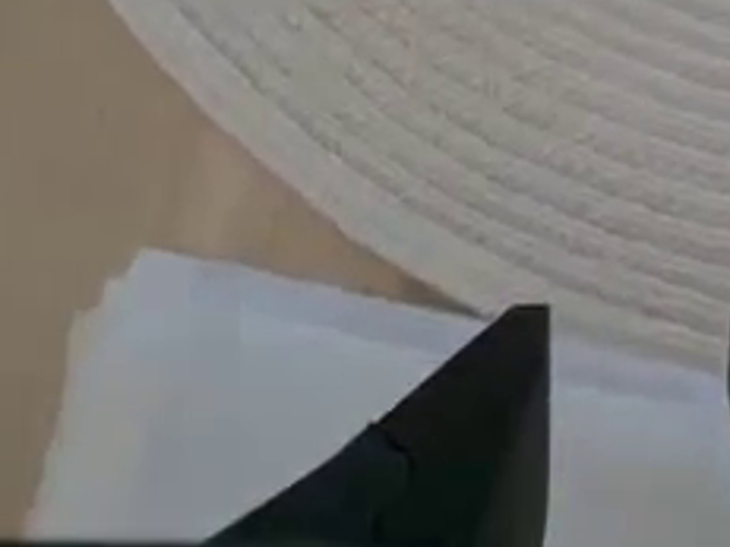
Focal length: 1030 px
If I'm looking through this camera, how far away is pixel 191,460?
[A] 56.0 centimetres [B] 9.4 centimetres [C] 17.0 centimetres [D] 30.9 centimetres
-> [C]
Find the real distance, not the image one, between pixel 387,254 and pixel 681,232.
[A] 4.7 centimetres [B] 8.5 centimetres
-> [A]
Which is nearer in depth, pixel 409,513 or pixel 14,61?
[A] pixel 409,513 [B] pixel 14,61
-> [A]
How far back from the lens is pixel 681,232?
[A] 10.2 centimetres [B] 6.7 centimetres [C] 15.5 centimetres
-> [C]
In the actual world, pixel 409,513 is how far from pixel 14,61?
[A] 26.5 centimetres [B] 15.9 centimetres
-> [B]
